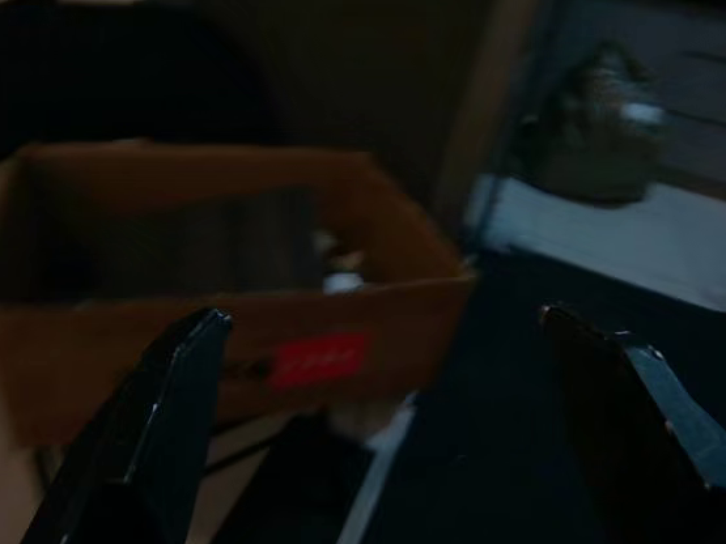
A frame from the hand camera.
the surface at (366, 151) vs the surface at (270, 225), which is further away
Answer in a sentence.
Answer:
That's the surface at (366, 151).
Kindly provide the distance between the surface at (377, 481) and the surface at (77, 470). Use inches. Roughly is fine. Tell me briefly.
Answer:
Somewhere around 39 inches.
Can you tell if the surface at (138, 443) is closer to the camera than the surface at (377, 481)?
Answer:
yes
